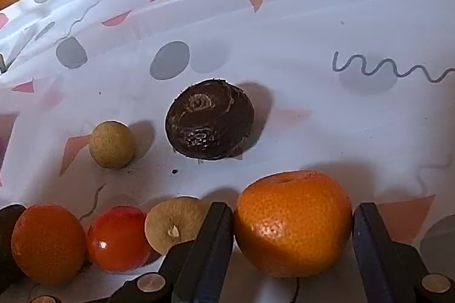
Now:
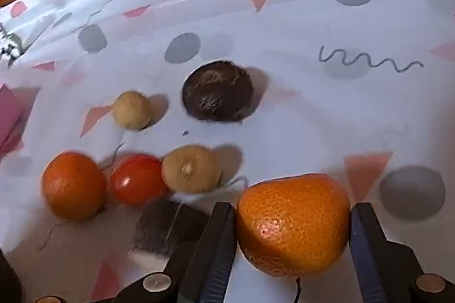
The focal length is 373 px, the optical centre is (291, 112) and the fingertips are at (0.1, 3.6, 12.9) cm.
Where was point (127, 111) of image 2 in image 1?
[105, 146]
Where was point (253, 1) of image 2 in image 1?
out of view
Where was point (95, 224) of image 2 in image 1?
[77, 287]
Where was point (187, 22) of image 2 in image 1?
[174, 27]
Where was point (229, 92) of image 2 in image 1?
[223, 122]
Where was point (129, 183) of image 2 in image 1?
[107, 247]
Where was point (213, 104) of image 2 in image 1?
[203, 139]
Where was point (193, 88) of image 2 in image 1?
[179, 118]
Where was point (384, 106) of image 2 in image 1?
[418, 128]
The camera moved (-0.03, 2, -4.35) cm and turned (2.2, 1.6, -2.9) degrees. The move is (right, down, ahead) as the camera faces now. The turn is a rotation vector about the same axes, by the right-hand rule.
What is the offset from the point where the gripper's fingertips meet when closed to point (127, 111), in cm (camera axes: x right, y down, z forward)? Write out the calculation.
Match in image 1: (105, 146)
Lens distortion: too large to triangulate
Depth: about 21.5 cm
Right of the camera: about -10.2 cm
Down from the camera: about -0.1 cm
Offset = (right, down, depth) - fingertips = (-10.2, -0.1, 21.5) - (0.1, 3.6, 12.9) = (-10.3, -3.7, 8.6) cm
Would the fingertips close on that exact spot? no
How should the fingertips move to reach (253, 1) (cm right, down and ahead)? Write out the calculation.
Match in image 1: out of view, so can't triangulate
Depth: about 28.0 cm
Right of the camera: about -3.0 cm
Down from the camera: about -8.6 cm
Offset = (right, down, depth) - fingertips = (-3.0, -8.6, 28.0) - (0.1, 3.6, 12.9) = (-3.1, -12.2, 15.1) cm
Would the fingertips close on that exact spot? no
